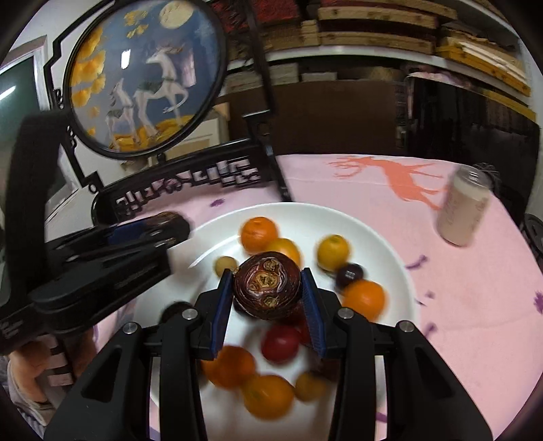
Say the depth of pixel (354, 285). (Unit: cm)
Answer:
approx. 14.6 cm
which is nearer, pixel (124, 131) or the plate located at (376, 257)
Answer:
the plate located at (376, 257)
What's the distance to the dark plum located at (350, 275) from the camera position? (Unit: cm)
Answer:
approx. 16.4 cm
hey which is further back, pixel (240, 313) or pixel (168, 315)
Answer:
pixel (240, 313)
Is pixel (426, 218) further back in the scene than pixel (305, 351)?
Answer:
yes
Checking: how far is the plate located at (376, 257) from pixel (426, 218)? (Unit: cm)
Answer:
approx. 13.6 cm
